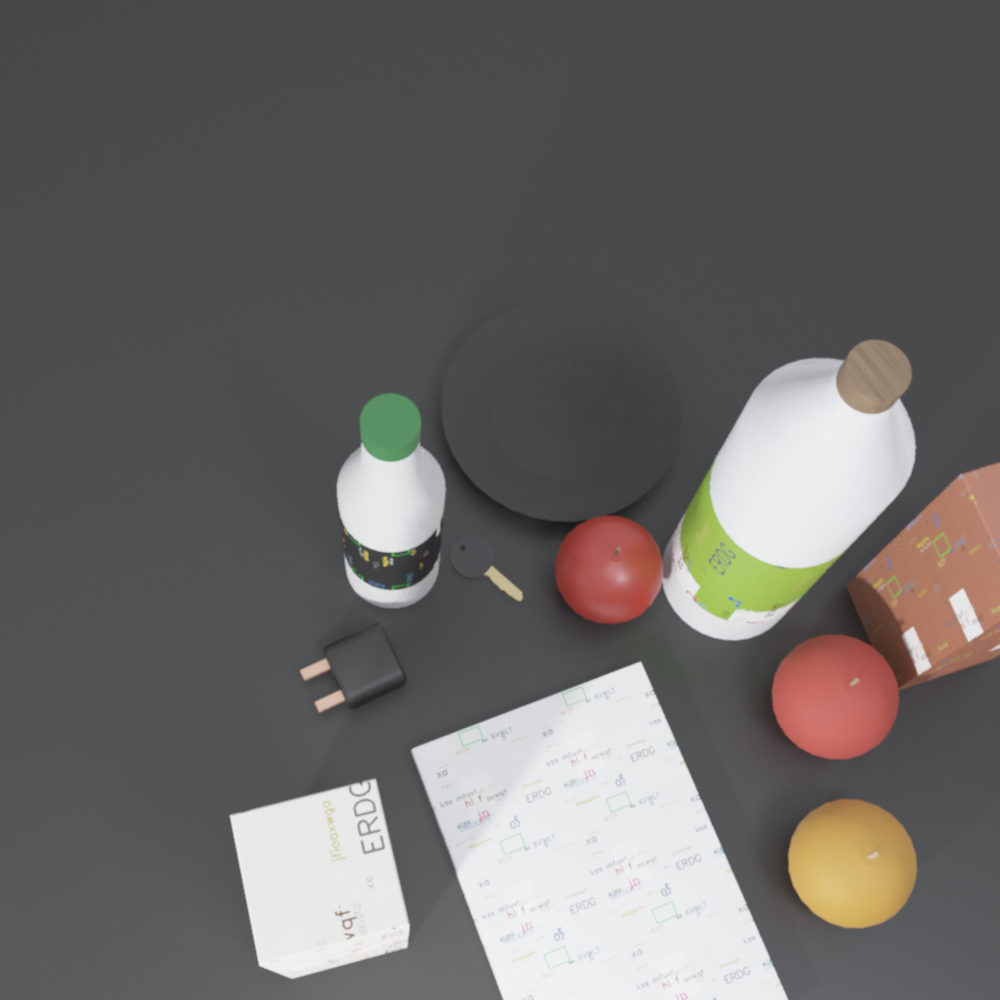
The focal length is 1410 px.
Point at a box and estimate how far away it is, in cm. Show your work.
Position in the image: (321, 880)
Endpoints: (247, 898), (394, 864)
Span in the image = sqrt((394 - 247)^2 + (898 - 864)^2) = 151 px
True span: about 6.8 cm
Depth = focal length * true span / span in the image = 1410 * 6.8 / 151 = 63.5 cm
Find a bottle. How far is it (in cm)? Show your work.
Position in the image: (391, 506)
Endpoints: (338, 501), (444, 501)
Span in the image = 444 - 338 = 106 px
True span: about 5.8 cm
Depth = focal length * true span / span in the image = 1410 * 5.8 / 106 = 77.2 cm
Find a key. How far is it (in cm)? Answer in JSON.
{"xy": [480, 564], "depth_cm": 91.2}
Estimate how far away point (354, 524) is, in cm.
77.3
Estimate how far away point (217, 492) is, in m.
0.921
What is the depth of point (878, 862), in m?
0.800
